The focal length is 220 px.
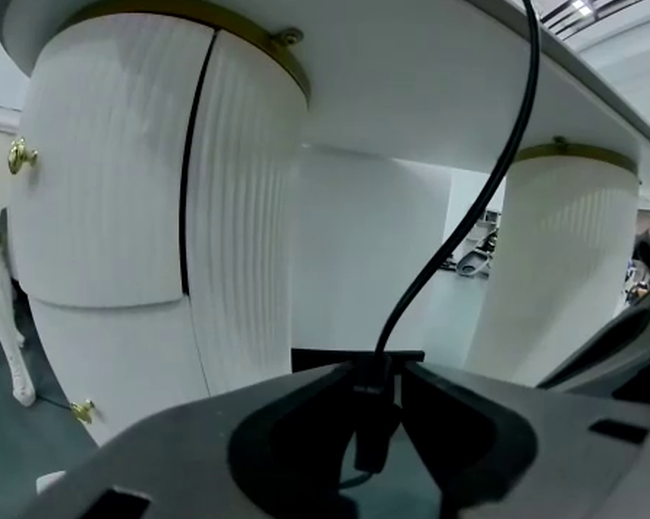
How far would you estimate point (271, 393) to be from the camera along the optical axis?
0.231 feet

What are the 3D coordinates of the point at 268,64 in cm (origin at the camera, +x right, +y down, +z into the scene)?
(-6.5, -18.8, 17.6)

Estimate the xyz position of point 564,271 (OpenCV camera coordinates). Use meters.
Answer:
(0.364, 0.021, 0.215)

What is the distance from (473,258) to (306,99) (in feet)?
9.58

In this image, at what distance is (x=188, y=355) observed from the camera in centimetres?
18.5

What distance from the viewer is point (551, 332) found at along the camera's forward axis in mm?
231

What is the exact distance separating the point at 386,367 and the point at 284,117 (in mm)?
264

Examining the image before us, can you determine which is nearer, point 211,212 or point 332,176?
point 211,212

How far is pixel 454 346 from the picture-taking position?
91.4 centimetres

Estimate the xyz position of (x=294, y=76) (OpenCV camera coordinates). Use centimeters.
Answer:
(-4.5, -21.1, 21.5)

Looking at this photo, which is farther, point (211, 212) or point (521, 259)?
point (521, 259)

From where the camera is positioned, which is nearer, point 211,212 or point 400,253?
point 211,212

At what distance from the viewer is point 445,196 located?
1.985ft

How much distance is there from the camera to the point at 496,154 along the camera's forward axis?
13.74 inches

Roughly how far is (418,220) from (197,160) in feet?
1.98

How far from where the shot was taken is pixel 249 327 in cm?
24.4

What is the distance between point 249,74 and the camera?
164mm

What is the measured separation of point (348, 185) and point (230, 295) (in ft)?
1.60

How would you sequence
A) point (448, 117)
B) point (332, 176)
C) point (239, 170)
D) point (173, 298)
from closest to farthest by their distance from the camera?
point (173, 298), point (239, 170), point (448, 117), point (332, 176)

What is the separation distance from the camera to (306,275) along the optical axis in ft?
2.17

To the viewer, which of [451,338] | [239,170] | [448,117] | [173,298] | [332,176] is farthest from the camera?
[451,338]

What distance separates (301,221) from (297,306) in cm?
25.8

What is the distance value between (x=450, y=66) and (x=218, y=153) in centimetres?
24.4
